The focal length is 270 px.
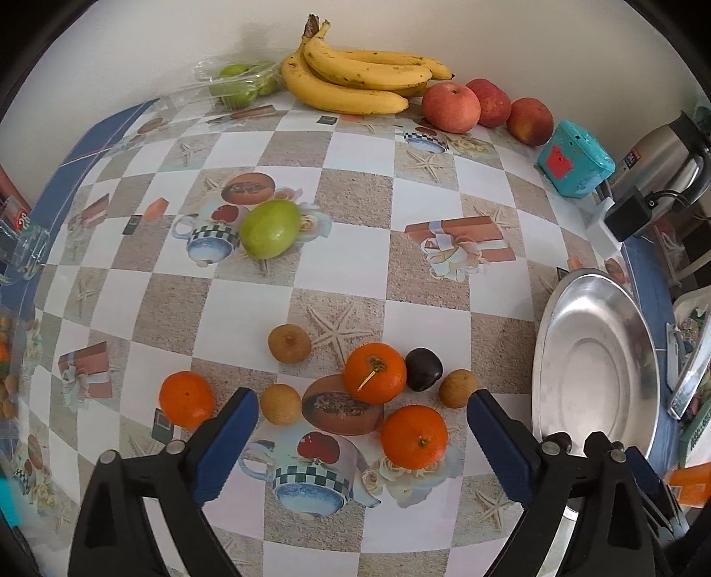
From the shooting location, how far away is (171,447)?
6.1 cm

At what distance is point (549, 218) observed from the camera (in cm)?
24.2

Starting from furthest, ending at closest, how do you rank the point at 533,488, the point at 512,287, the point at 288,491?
1. the point at 512,287
2. the point at 288,491
3. the point at 533,488

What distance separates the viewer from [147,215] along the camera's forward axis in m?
0.200

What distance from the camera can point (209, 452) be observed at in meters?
0.064

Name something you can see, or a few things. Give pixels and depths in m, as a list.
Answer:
- green fruit (270,228): 0.169 m
- dark plum (422,369): 0.158 m

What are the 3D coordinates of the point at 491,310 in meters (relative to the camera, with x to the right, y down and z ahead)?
(0.104, -0.001, 0.198)

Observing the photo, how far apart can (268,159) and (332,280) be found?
5.89 inches

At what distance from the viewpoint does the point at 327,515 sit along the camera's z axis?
141 millimetres

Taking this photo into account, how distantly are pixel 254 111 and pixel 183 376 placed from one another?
323mm

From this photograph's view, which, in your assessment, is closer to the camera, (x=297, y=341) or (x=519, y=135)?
(x=297, y=341)

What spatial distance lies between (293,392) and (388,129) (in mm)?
282

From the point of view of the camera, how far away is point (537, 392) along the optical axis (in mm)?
146

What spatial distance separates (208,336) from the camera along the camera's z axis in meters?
0.172

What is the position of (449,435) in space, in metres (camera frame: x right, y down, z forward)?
(0.061, 0.084, 0.165)

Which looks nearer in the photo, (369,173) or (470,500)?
(470,500)

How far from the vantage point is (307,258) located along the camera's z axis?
0.199m

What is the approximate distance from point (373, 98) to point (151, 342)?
33.1 centimetres
